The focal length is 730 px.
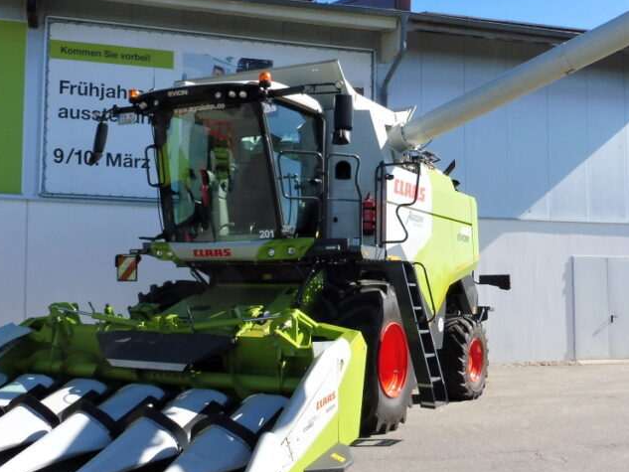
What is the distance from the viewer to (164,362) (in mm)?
5333

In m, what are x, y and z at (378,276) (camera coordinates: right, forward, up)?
(0.62, 7.05, -0.39)

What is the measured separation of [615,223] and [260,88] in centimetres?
1093

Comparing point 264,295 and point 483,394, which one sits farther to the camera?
point 483,394

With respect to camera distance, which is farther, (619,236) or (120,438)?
(619,236)

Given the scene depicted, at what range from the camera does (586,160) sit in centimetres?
1451

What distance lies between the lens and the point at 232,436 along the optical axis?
4.57 m

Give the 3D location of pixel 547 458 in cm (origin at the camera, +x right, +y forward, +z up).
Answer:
(185, 584, -177)

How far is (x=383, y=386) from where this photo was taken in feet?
19.1

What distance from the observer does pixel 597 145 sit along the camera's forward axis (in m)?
14.6

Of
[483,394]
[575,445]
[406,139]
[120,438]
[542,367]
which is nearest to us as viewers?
[120,438]

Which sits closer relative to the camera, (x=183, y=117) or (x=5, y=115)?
(x=183, y=117)

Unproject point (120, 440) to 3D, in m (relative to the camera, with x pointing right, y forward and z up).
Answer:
(-1.23, 4.68, -1.30)

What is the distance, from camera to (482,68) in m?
13.8

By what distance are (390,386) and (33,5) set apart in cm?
833

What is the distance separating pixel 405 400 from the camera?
603cm

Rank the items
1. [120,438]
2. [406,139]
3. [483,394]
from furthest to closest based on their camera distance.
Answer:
[483,394]
[406,139]
[120,438]

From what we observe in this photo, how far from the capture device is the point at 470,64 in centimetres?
1369

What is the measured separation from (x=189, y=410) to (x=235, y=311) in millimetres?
901

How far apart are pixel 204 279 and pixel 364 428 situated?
281 centimetres

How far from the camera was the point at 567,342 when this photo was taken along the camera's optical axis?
14.0 meters

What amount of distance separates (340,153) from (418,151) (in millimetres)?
1348

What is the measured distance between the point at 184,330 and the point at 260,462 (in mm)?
1729
